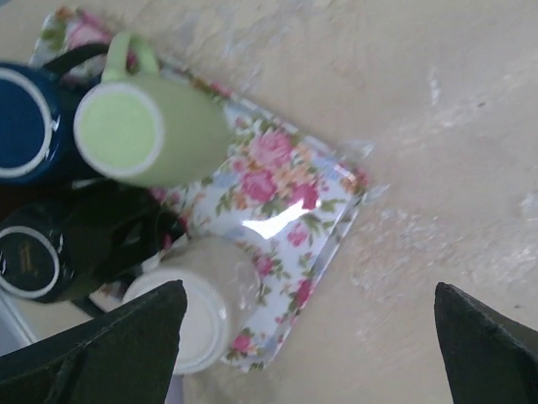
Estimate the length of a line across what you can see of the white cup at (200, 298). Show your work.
Actual span ~ 8.2 cm
Endpoints: (168, 253), (231, 342)
Apparent span = sqrt((231 - 168)**2 + (342 - 253)**2) = 109 px
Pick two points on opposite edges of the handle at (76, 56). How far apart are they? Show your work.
Actual span ~ 4.2 cm
Endpoints: (48, 71), (103, 44)
Apparent span = sqrt((103 - 48)**2 + (71 - 44)**2) = 61 px
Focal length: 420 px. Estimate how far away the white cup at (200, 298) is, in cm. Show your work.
Depth = focal length * actual span / apparent span = 420 * 8.2 / 109 = 31.6 cm
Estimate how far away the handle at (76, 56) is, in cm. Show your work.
Depth = focal length * actual span / apparent span = 420 * 4.2 / 61 = 28.9 cm
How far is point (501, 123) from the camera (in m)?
0.344
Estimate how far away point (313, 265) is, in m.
0.371
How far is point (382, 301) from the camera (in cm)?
37.8
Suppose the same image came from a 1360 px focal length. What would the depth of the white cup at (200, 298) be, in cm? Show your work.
Depth = focal length * actual span / apparent span = 1360 * 8.2 / 109 = 102.3 cm
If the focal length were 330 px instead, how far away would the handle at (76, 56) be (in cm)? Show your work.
Depth = focal length * actual span / apparent span = 330 * 4.2 / 61 = 22.7 cm
